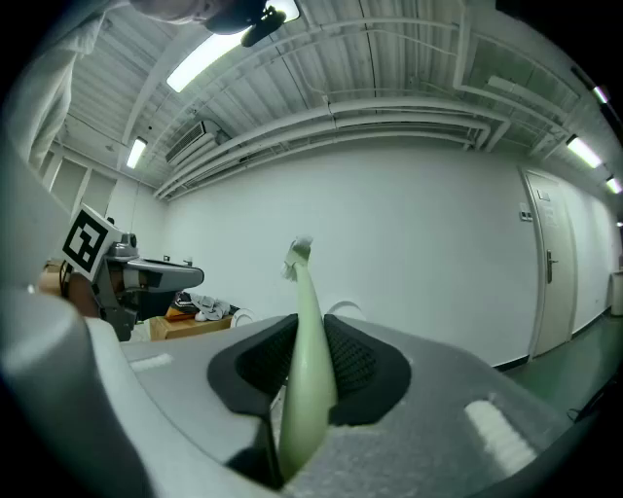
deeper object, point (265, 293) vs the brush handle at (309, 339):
point (265, 293)
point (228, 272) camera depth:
164 cm
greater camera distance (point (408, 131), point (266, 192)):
point (266, 192)
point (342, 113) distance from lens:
106 cm
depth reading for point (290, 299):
129 cm
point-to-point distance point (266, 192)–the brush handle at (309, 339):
179 cm
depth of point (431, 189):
104 cm
